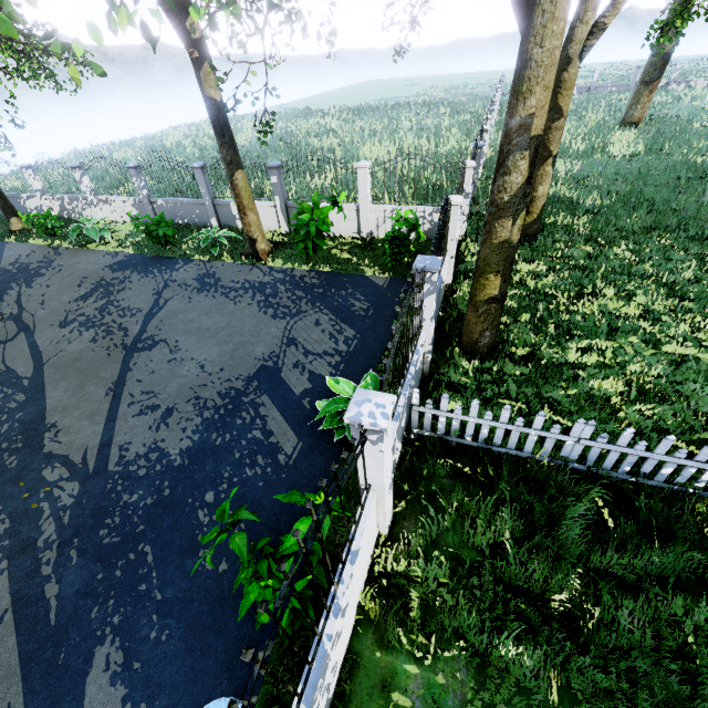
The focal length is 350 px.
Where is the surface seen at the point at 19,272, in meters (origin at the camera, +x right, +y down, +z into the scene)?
(-12.52, -3.04, 13.24)

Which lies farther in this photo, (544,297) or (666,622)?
(544,297)

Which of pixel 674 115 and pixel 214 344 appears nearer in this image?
pixel 214 344

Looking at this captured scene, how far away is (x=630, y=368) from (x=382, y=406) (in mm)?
5874

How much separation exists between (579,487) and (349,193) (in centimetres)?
1575

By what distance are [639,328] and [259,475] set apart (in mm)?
8484

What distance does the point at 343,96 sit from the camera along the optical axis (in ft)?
200

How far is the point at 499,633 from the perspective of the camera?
4160 millimetres

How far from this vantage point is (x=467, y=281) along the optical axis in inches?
372

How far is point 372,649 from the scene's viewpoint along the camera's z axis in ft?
13.6

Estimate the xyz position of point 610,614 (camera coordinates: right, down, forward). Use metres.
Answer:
(2.94, 2.99, 4.07)

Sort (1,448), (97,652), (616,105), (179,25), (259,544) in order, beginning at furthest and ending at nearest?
(616,105)
(179,25)
(1,448)
(97,652)
(259,544)

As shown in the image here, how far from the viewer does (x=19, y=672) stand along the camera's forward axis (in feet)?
13.7

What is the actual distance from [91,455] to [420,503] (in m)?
5.99

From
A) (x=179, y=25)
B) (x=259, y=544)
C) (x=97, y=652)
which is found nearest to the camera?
(x=259, y=544)

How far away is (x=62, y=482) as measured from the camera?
612 cm

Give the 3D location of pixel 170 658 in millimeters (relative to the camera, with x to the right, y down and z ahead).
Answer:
(-2158, 3592, 4172)

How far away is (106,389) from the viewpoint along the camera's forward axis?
25.8 ft

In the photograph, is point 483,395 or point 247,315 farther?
point 247,315

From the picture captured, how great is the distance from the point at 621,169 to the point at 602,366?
13446 millimetres

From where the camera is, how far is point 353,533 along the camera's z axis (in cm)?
380

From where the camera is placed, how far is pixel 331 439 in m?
6.39

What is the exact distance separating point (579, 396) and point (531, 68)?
5.04 metres
